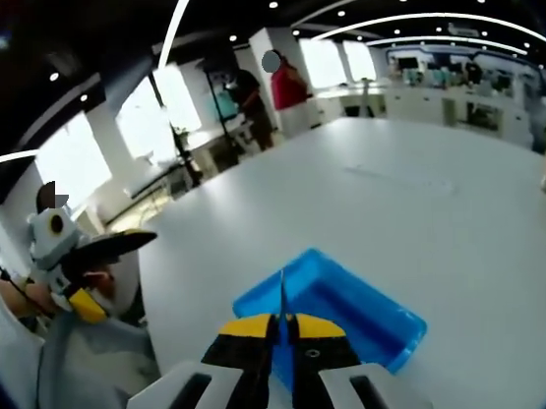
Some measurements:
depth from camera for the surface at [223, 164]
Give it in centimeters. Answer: The surface at [223, 164] sits about 276.6 cm away.
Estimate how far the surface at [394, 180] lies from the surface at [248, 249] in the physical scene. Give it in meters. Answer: I get 0.349 m.
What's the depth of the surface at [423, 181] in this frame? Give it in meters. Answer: The camera is 0.375 m from the surface at [423, 181].
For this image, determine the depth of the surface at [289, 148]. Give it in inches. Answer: Around 32.3 in.
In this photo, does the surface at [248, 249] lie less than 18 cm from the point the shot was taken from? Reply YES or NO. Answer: NO.
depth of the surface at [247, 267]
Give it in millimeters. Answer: Around 331 mm.
